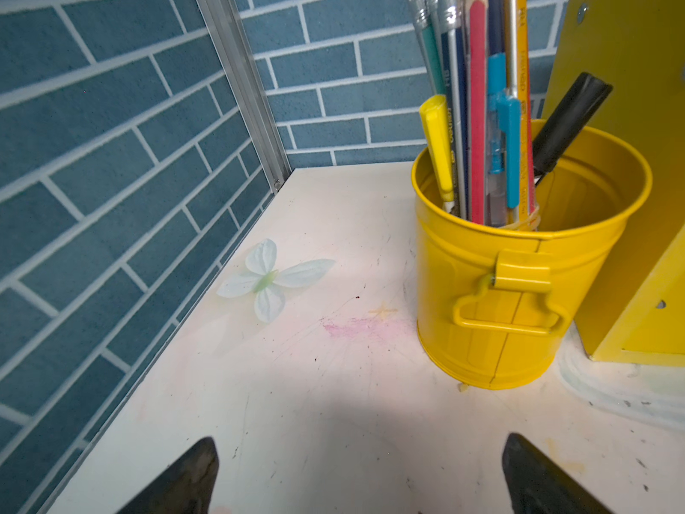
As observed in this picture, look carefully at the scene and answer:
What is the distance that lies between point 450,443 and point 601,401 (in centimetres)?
9.1

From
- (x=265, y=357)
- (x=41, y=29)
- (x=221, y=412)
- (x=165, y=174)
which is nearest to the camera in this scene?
(x=221, y=412)

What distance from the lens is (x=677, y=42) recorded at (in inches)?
4.64

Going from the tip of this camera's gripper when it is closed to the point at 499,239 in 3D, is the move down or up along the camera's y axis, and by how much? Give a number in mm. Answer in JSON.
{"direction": "up", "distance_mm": 64}

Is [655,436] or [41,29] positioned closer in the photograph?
[655,436]

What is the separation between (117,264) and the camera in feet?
0.979

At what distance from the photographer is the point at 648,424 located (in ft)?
0.464

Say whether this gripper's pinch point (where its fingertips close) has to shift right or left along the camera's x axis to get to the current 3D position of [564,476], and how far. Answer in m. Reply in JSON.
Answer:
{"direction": "right", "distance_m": 0.053}

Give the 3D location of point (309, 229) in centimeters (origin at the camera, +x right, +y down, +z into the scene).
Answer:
(-3.9, -2.8, 34.7)

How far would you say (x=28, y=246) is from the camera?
9.38 inches

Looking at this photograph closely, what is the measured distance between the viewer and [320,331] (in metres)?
0.236

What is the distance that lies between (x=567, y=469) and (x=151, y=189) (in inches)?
16.36

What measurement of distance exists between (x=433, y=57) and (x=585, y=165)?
0.091 m

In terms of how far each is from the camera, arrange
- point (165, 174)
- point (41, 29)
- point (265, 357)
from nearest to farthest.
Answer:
point (265, 357) → point (41, 29) → point (165, 174)

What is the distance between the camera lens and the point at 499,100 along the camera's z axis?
11.4 centimetres

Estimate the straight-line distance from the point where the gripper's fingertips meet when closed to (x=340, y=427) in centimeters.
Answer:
9.7

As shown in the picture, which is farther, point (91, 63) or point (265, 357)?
point (91, 63)

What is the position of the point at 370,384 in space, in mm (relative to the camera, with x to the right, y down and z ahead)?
(20, 83, 192)

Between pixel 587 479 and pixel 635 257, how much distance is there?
0.350ft

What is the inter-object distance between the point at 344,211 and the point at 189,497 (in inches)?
12.17

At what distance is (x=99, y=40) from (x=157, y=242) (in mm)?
175

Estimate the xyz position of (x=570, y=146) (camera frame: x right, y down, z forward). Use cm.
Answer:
(11.6, -5.2, 14.5)

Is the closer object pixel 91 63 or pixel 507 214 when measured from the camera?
pixel 507 214

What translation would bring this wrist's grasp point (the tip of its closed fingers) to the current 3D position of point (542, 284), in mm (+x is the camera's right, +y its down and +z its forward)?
(72, -48, 15)

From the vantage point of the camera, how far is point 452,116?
0.120 metres

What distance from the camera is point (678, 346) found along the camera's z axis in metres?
0.155

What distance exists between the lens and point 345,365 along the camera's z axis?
207 mm
